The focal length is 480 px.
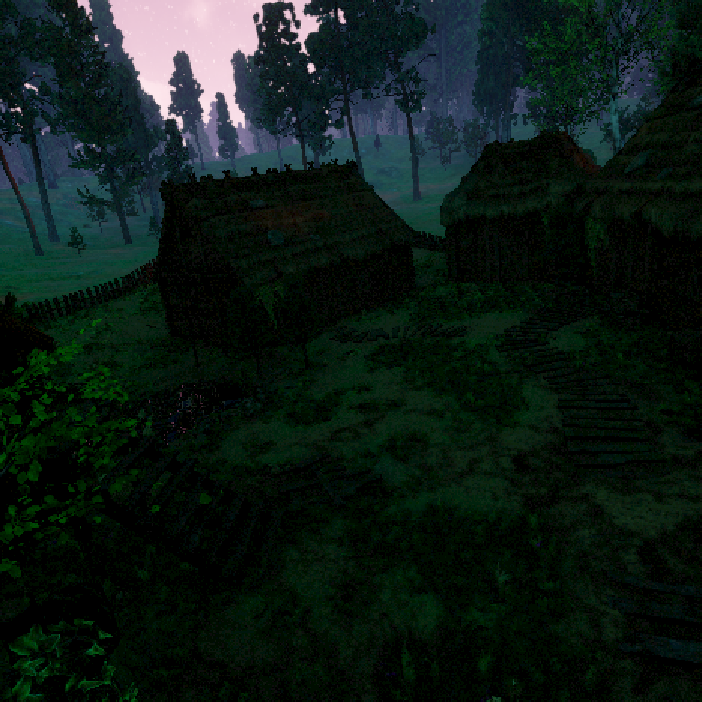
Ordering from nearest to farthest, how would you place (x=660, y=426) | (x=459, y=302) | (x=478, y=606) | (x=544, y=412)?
(x=478, y=606), (x=660, y=426), (x=544, y=412), (x=459, y=302)

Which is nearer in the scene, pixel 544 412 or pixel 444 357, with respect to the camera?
pixel 544 412

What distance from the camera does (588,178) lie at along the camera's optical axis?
71.0 feet

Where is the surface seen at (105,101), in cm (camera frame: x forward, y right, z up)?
(6471, -3358, 3403)

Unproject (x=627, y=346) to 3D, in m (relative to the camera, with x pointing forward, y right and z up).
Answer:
(14.34, 7.93, 0.11)

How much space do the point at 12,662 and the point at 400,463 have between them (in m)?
8.34

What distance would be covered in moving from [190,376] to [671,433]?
17208 millimetres

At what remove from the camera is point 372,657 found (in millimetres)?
5814

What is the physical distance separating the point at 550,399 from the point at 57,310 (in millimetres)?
28545

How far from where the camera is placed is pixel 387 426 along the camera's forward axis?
11608 mm

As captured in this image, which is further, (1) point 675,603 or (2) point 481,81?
(2) point 481,81

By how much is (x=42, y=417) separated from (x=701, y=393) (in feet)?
41.5

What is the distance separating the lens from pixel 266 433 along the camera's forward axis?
1300 centimetres

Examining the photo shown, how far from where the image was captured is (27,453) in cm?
474

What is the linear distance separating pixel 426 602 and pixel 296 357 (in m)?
15.3

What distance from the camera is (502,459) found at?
31.7ft

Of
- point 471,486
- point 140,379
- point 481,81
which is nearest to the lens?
point 471,486

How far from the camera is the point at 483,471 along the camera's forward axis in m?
9.34

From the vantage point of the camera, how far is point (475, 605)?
19.7 ft

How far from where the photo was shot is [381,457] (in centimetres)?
1022

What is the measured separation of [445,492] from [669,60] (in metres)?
50.7

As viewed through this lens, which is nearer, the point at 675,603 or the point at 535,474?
the point at 675,603

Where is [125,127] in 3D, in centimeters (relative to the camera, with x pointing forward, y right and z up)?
(6608, -3153, 3114)
